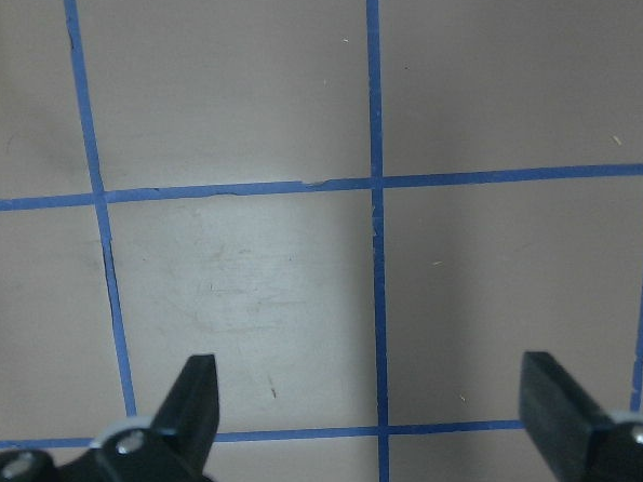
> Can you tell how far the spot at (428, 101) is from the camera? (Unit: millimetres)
That's 411 millimetres.
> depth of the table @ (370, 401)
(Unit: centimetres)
47.2 centimetres, roughly.
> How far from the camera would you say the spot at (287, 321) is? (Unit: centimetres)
The camera is 45.5 centimetres from the spot at (287, 321).
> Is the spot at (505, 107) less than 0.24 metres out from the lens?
No
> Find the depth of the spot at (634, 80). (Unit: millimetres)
It's about 403 millimetres away.
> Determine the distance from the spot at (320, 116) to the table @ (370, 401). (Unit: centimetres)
I'd say 26.3 centimetres.
